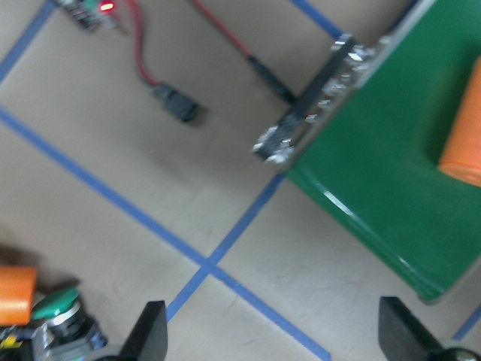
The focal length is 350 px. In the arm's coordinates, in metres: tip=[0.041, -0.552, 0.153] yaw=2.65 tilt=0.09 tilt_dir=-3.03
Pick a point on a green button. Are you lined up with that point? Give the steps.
Green button: pixel (57, 302)
Spot straight below the gripper: (245, 233)
Error right in the picture: about -0.158 m
Error up in the picture: about -0.047 m
Picture right, in the arm's axes = (cos(yaw), sin(yaw)) = (cos(2.65), sin(2.65)) = (-0.882, 0.472)
Picture up, in the arm's axes = (-sin(yaw), cos(yaw)) = (-0.472, -0.882)
Move = error right * picture right + error up * picture up = -0.158 * (-0.882, 0.472) + (-0.047) * (-0.472, -0.882) = (0.162, -0.033) m
New position = tip + move = (0.041, -0.552) + (0.162, -0.033) = (0.203, -0.585) m
Distance to move = sqrt(0.162^2 + (-0.033)^2) = 0.165 m
Lined up (within 0.02 m)? 0.165 >= 0.02, so no
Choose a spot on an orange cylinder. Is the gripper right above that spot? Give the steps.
Orange cylinder: pixel (17, 280)
Spot straight below the gripper: (245, 233)
Error right in the picture: about -0.182 m
Error up in the picture: about -0.024 m
Picture right, in the arm's axes = (cos(yaw), sin(yaw)) = (cos(2.65), sin(2.65)) = (-0.882, 0.472)
Picture up, in the arm's axes = (-sin(yaw), cos(yaw)) = (-0.472, -0.882)
Move = error right * picture right + error up * picture up = -0.182 * (-0.882, 0.472) + (-0.024) * (-0.472, -0.882) = (0.172, -0.065) m
New position = tip + move = (0.041, -0.552) + (0.172, -0.065) = (0.213, -0.617) m
Distance to move = sqrt(0.172^2 + (-0.065)^2) = 0.184 m
Lined up (within 0.02 m)? 0.184 >= 0.02, so no
